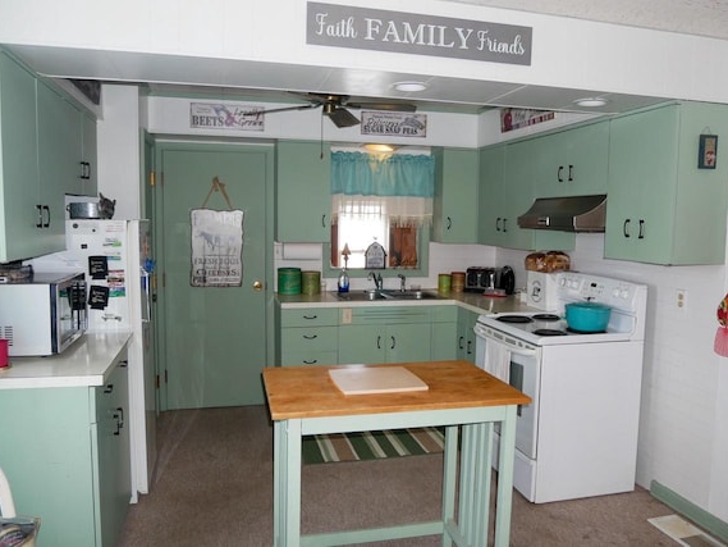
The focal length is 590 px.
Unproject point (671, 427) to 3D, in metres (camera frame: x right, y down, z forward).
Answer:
(1.82, 0.91, 3.50)

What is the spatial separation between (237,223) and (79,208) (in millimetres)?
1864

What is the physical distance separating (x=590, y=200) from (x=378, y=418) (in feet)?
7.15

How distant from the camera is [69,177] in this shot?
316cm

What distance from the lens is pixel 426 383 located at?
264 centimetres

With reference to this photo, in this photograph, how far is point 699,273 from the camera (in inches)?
129

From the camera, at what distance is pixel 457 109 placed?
5052 mm

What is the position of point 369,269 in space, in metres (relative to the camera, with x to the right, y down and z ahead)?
(0.05, -0.03, 5.40)

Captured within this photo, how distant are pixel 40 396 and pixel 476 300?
3.31 m

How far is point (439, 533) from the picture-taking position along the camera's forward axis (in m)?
2.95

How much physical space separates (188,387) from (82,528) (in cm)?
258

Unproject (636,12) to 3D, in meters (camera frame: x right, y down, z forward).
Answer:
(1.21, -1.16, 2.63)

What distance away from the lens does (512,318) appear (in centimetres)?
402

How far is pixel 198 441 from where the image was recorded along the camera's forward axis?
4.40 m

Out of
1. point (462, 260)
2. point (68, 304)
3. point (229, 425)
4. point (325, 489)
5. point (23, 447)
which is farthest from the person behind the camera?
point (462, 260)

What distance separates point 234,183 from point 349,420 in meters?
3.24

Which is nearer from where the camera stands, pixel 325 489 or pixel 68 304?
pixel 68 304

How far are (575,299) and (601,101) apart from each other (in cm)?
150

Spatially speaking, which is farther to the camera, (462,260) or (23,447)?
(462,260)

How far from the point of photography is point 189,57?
2.35 m

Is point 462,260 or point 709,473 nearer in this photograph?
point 709,473

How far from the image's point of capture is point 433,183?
5386mm

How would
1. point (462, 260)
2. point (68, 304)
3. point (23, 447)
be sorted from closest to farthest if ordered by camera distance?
point (23, 447)
point (68, 304)
point (462, 260)
